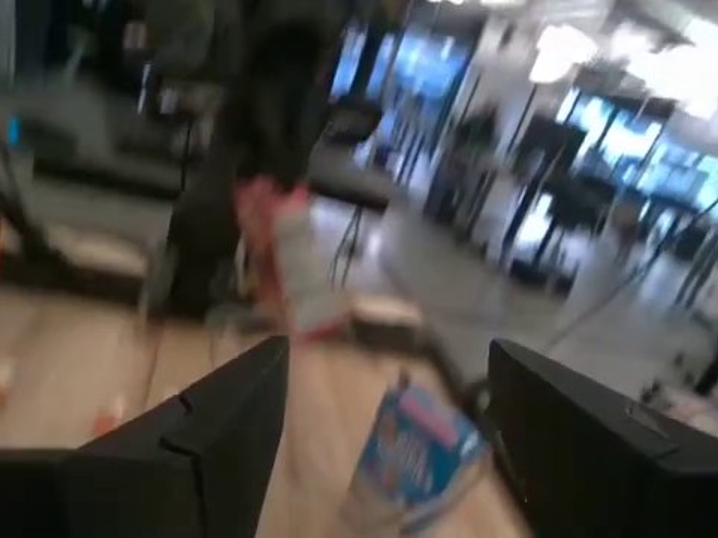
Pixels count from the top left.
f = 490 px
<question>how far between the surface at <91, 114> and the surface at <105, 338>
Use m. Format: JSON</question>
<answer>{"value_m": 0.776}</answer>
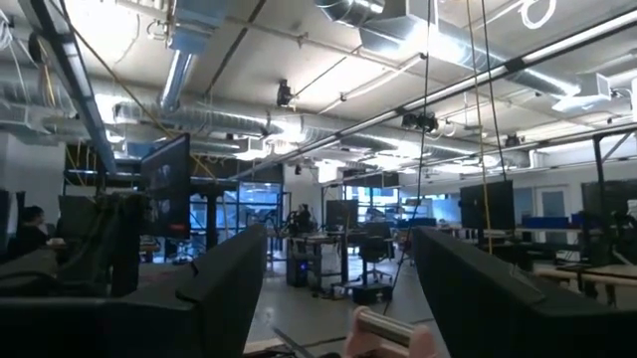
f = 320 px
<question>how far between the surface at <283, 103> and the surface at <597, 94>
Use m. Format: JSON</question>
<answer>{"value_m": 3.788}</answer>
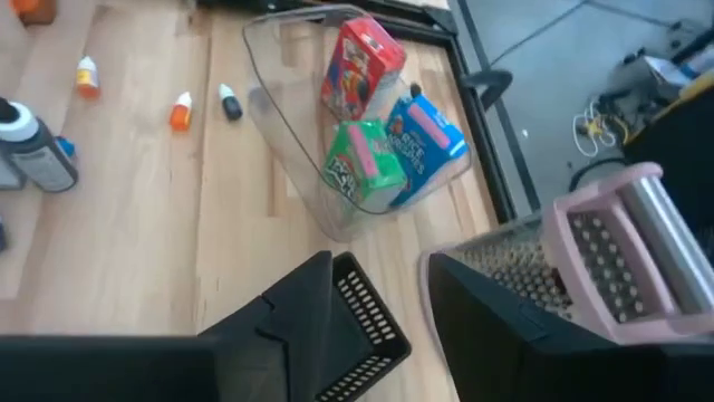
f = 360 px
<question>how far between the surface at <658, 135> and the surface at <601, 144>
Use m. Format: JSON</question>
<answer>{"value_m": 0.260}</answer>
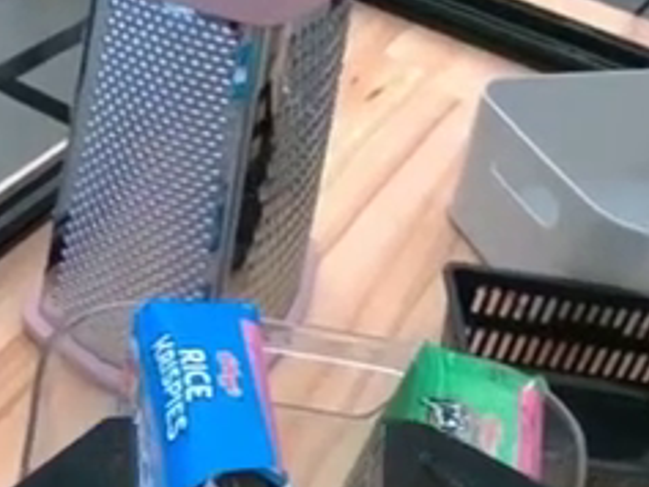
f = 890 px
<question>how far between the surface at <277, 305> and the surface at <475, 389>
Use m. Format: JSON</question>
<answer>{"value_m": 0.191}</answer>
